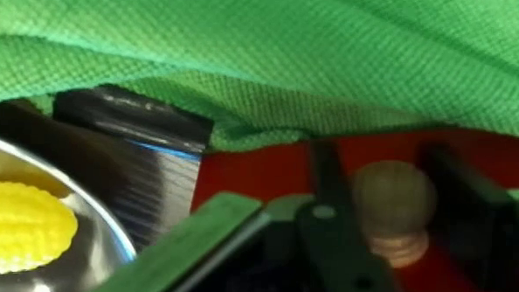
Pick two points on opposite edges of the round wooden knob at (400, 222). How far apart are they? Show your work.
Real span ~ 2.7 cm
Edge pixels: (384, 161), (412, 263)
Span in pixels = sqrt((412 - 384)**2 + (263 - 161)**2) = 106 px
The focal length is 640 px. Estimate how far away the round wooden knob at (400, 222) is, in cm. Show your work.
Distance from the camera = focal length * real span / span in pixels = 640 * 2.7 / 106 = 16.3 cm
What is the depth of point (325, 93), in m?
0.182
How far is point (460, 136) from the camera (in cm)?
19.7
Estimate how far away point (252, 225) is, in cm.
12.3
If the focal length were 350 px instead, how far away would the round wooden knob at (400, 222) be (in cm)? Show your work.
Distance from the camera = focal length * real span / span in pixels = 350 * 2.7 / 106 = 8.9 cm
